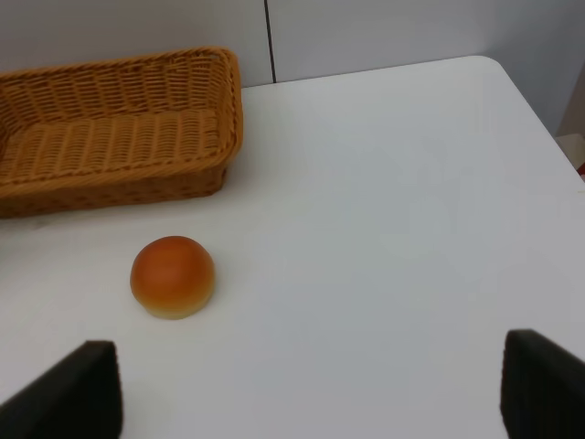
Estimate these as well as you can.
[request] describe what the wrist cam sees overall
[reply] A white tabletop fills most of the view, with a brown woven basket at the upper left and a round, glossy orange-brown object in front of it. Dark, blurry gripper parts poke in at the lower left and lower right. The right side of the table is mostly empty.
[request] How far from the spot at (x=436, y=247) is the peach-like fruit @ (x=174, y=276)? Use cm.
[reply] 22.2 centimeters.
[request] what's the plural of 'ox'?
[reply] oxen
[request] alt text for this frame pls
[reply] A round orange-brown object sits on a white table near a brown woven basket, with dark gripper tips at the lower edges.
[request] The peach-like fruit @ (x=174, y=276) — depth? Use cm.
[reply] 42.2 centimeters.
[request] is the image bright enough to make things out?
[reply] Yes, the scene is well lit and easy to make out.
